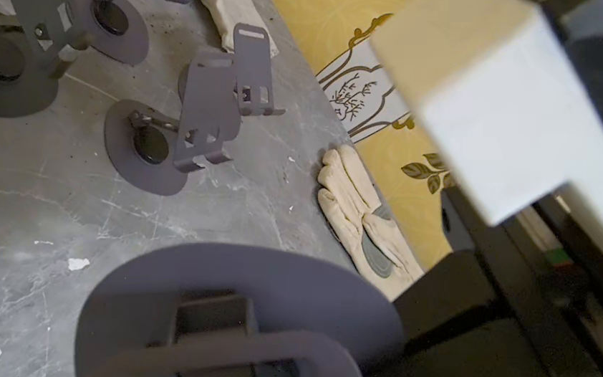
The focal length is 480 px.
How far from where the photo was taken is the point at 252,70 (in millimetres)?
458

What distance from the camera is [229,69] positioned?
0.362 metres

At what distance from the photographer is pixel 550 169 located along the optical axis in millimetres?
77

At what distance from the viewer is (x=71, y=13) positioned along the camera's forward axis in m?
0.309

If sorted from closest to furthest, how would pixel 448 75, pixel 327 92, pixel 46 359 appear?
pixel 448 75 → pixel 46 359 → pixel 327 92

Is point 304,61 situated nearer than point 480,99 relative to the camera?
No

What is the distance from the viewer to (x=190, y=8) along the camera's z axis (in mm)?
535

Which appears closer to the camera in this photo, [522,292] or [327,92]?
[522,292]

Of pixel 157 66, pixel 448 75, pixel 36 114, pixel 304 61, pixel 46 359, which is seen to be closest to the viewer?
pixel 448 75

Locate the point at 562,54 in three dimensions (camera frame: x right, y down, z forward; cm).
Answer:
(3.4, -1.7, 6.9)

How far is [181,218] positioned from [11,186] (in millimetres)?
138

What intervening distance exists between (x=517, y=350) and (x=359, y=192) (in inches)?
20.81

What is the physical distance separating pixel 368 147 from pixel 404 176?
71 mm

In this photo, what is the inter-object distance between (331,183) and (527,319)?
0.475 m

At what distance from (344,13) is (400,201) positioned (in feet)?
0.942

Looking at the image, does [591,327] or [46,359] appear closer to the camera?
[591,327]

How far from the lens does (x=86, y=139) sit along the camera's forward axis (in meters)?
0.350

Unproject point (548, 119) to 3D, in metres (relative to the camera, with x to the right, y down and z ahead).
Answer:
(0.035, -0.009, 0.073)

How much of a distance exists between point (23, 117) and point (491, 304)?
31.6 cm

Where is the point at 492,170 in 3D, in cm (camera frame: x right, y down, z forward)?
(2.8, -0.2, 7.6)

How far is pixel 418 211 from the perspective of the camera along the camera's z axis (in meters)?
0.790

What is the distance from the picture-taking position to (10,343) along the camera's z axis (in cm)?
25.3

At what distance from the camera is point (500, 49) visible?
6.8 cm
